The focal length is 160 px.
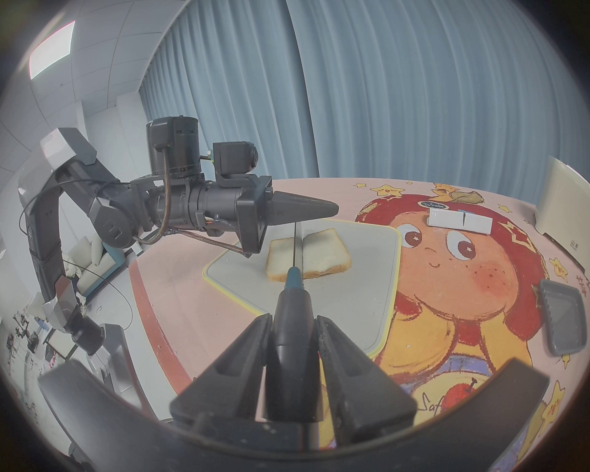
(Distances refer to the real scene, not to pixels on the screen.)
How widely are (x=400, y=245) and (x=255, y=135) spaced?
1264mm

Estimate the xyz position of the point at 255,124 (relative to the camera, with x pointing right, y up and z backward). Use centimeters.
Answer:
(-28.7, 82.3, -101.1)

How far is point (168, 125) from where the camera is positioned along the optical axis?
0.333ft

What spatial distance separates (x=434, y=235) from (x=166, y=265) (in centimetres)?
48.1

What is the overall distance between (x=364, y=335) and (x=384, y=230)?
163mm

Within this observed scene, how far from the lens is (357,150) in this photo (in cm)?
80.0

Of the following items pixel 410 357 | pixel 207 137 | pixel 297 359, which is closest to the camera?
pixel 297 359

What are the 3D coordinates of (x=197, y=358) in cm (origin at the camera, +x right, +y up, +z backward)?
(-9.7, -12.2, -11.9)

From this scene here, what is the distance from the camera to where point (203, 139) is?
4.425 feet

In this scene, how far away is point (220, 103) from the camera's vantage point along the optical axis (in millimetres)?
1031

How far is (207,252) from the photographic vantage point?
27.9 cm

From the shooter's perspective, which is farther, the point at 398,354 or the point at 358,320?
the point at 358,320

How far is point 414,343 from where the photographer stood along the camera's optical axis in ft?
0.320

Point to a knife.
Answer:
(292, 289)

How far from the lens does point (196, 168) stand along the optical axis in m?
0.145

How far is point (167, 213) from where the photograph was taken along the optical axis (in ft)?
0.409

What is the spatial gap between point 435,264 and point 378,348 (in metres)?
0.128

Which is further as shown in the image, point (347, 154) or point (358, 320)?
point (347, 154)

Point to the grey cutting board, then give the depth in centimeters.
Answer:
(362, 289), 15.2 centimeters
